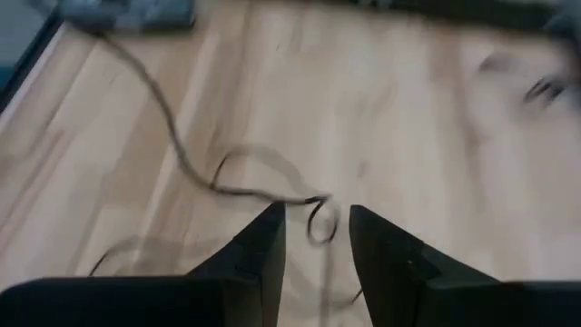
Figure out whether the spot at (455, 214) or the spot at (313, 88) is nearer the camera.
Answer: the spot at (455, 214)
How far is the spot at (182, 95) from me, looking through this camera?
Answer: 0.350 m
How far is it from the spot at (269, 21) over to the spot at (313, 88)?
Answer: 0.130 m
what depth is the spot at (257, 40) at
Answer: 0.398 m
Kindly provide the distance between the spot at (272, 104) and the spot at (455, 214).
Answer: 0.243 m
